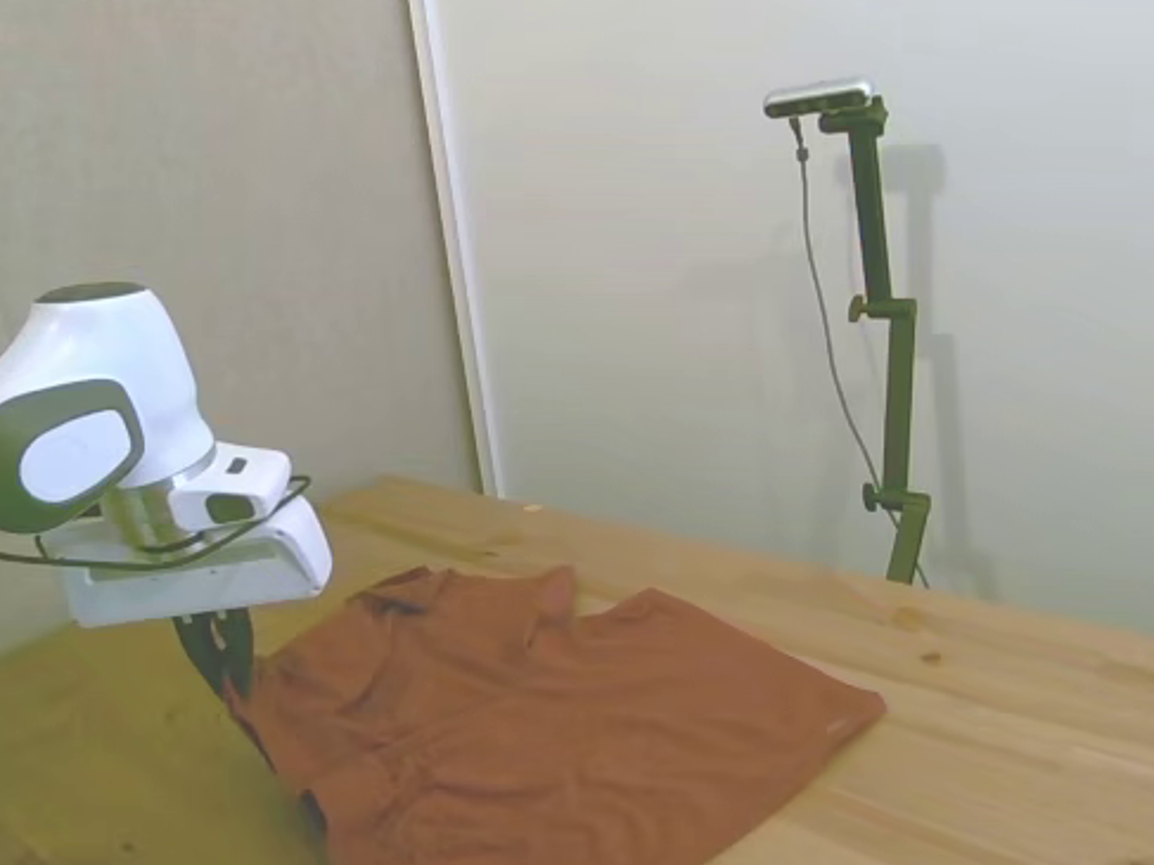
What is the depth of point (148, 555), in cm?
69.1
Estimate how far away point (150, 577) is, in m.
0.695
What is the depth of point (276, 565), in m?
0.689
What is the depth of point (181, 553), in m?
0.689
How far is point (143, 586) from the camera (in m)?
0.698
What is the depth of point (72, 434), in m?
0.564
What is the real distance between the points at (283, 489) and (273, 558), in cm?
5.3
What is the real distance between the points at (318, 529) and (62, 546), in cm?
18.3
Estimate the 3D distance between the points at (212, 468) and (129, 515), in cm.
6.2
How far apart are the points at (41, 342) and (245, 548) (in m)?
0.203
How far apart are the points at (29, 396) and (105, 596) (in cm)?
21.2
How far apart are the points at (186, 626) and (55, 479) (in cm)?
20.8
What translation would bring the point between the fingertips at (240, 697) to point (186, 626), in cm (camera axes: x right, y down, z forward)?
-3.0, -6.8, -3.9
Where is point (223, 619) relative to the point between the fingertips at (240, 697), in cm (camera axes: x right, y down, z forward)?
0.0, -7.4, -4.2
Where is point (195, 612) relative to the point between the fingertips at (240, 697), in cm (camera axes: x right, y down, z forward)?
-2.1, -8.0, -4.4
